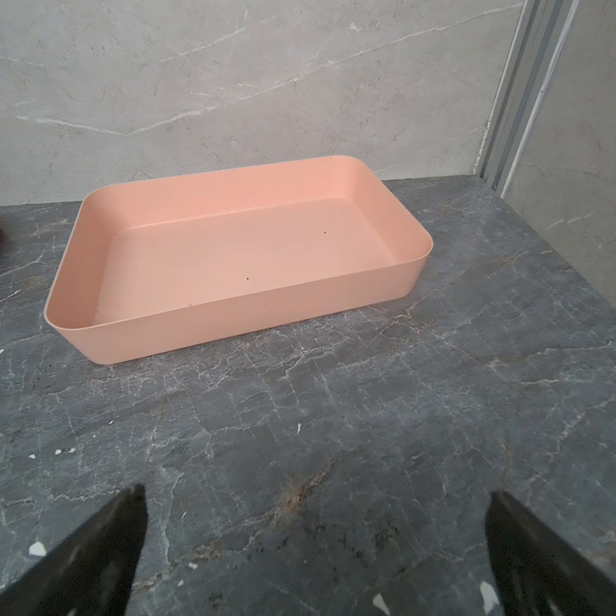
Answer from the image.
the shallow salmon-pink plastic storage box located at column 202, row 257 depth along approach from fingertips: 253 mm
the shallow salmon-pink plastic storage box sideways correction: 116 mm left
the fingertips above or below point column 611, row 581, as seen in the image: above
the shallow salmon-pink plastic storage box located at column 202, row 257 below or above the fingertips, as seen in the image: above
